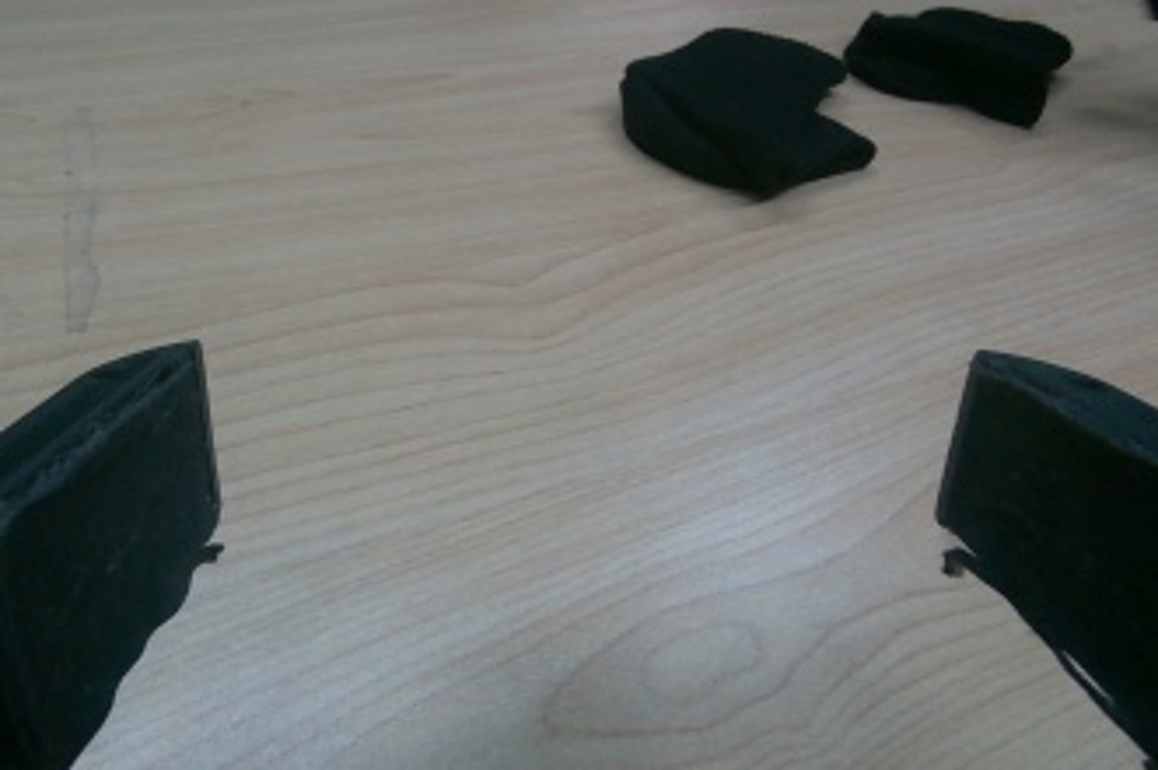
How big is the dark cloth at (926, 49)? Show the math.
Actual span: about 8.7 cm
Edge pixels: (857, 32), (1047, 80)
Apparent span = sqrt((1047 - 857)^2 + (80 - 32)^2) = 196 px
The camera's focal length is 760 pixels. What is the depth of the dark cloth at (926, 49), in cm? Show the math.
Depth = focal length * actual span / apparent span = 760 * 8.7 / 196 = 33.7 cm
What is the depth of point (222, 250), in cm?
23.4
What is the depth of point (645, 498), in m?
0.169
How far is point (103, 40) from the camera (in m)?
0.367
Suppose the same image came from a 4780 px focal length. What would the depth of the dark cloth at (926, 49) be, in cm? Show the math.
Depth = focal length * actual span / apparent span = 4780 * 8.7 / 196 = 212.2 cm
